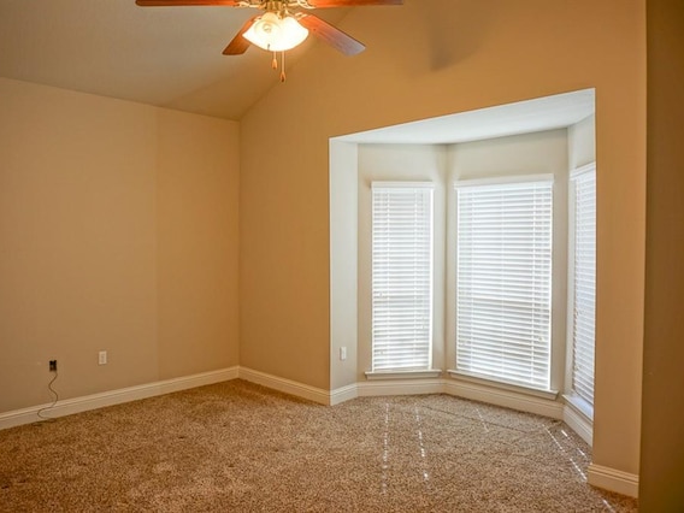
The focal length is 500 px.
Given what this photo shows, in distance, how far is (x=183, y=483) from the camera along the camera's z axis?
309cm

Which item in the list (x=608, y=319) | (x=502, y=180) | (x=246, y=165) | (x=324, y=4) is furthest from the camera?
(x=246, y=165)

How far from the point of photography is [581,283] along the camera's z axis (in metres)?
3.97

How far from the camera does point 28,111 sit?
4.01 m

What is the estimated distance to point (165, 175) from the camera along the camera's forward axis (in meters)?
4.92

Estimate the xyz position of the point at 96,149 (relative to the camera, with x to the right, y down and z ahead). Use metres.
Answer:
(-2.21, -0.96, 4.43)

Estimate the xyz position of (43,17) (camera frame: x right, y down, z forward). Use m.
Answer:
(-2.11, -1.69, 3.46)

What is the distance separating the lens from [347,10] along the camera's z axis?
4375 millimetres

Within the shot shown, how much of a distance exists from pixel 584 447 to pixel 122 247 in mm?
4208

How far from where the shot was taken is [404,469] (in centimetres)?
332

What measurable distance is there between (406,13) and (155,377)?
4.04 meters

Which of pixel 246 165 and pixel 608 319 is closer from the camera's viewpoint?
pixel 608 319

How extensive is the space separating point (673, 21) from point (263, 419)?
3.79 meters

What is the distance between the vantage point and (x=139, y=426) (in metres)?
4.03

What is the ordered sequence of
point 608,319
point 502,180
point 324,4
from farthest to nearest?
point 502,180 > point 608,319 > point 324,4

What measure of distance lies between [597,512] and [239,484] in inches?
82.3

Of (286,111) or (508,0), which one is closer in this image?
(508,0)

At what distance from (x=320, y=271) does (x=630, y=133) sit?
2.69 m

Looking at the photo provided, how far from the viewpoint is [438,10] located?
384 centimetres

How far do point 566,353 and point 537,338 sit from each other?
0.27 metres

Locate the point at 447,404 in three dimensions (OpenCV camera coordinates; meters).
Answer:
(0.97, 1.36, 4.64)

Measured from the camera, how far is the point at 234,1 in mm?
2562

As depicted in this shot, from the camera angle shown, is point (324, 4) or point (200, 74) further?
point (200, 74)
